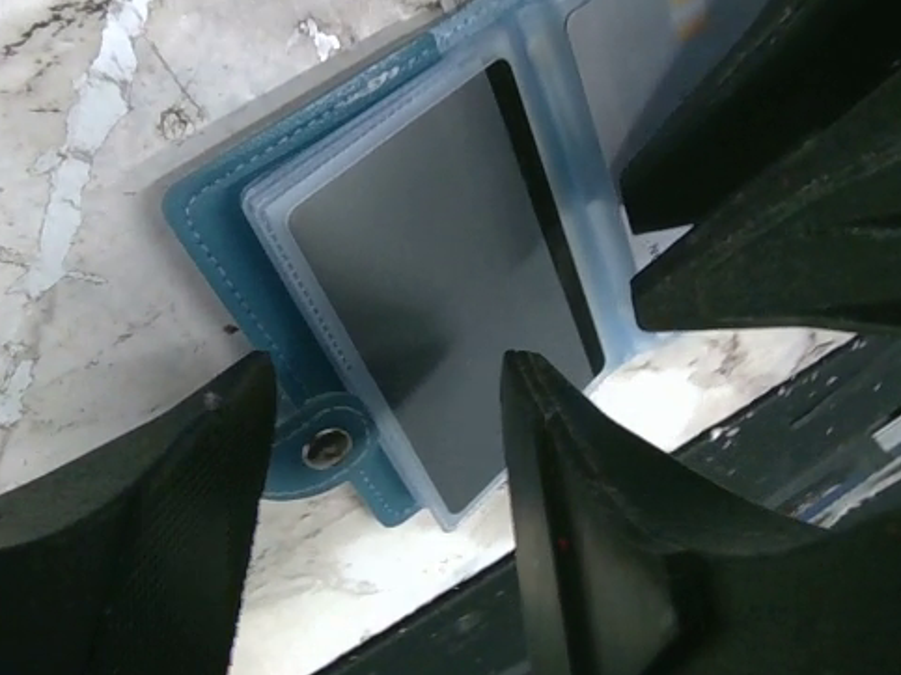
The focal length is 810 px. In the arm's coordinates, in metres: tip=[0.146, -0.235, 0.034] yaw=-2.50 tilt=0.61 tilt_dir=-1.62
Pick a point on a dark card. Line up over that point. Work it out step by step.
Dark card: pixel (431, 286)
Where the gripper would land: (365, 340)
Offset right in the image ≈ 0.015 m
Offset up in the image ≈ 0.008 m
Image right, in the arm's axes = (cos(yaw), sin(yaw)) = (cos(-2.50), sin(-2.50)) = (-0.801, -0.598)
Image up, in the arm's axes = (-sin(yaw), cos(yaw)) = (0.598, -0.801)
Move = offset right · image right + offset up · image up = 0.015 · (-0.801, -0.598) + 0.008 · (0.598, -0.801) = (-0.007, -0.015) m
New position = tip + move = (0.146, -0.235) + (-0.007, -0.015) = (0.139, -0.250) m
Length of the move = √((-0.007)² + (-0.015)²) = 0.017 m
Lined up already (within 0.02 m)? 0.017 < 0.02, so yes
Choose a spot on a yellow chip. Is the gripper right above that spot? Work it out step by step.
Yellow chip: pixel (685, 23)
Where the gripper would land: (365, 340)
Offset right in the image ≈ 0.072 m
Offset up in the image ≈ 0.056 m
Image right, in the arm's axes = (cos(yaw), sin(yaw)) = (cos(-2.50), sin(-2.50)) = (-0.801, -0.598)
Image up, in the arm's axes = (-sin(yaw), cos(yaw)) = (0.598, -0.801)
Move = offset right · image right + offset up · image up = 0.072 · (-0.801, -0.598) + 0.056 · (0.598, -0.801) = (-0.024, -0.088) m
New position = tip + move = (0.146, -0.235) + (-0.024, -0.088) = (0.122, -0.323) m
Length of the move = √((-0.024)² + (-0.088)²) = 0.091 m
Lined up (within 0.02 m)? 0.091 ≥ 0.02, so no
